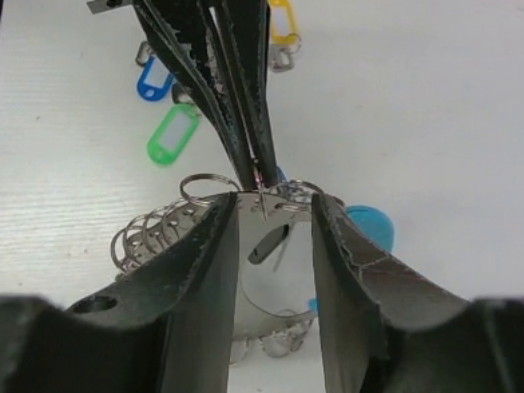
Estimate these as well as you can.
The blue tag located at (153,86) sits 0.25 m from the gripper's fingertips.
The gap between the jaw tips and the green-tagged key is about 0.23 m.
